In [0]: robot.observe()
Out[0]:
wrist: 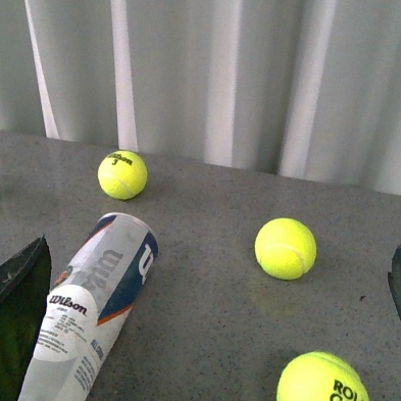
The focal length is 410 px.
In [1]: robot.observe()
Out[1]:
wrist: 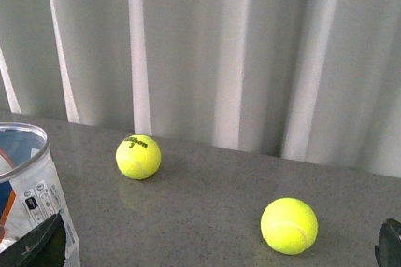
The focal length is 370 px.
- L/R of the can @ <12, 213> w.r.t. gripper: left
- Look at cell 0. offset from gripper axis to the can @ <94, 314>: left 81 mm, then down 210 mm
